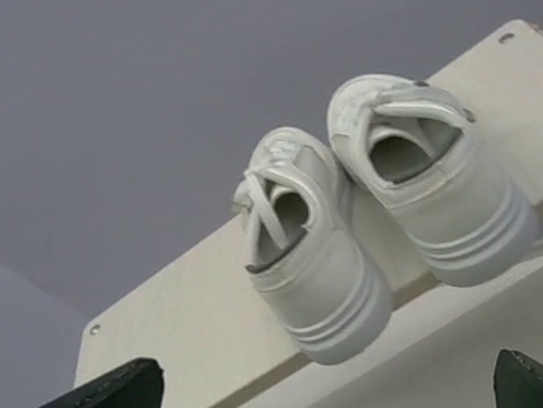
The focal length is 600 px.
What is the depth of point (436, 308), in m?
0.804
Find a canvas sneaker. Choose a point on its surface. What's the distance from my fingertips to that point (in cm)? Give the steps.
Where the fingertips would meet: at (326, 368), depth ≈ 14.9 cm
Canvas sneaker: at (407, 141), depth ≈ 36.8 cm
Forward = object depth - fingertip depth = 36.8 - 14.9 = 21.9 cm
Right of the fingertips ≈ 4.2 cm
Down from the fingertips ≈ -11.1 cm
Total distance = sqrt(forward^2 + right^2 + down^2) = sqrt(21.9^2 + 4.2^2 + (-11.1)^2) = 24.9 cm
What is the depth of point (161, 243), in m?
0.846
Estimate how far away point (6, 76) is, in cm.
64.1
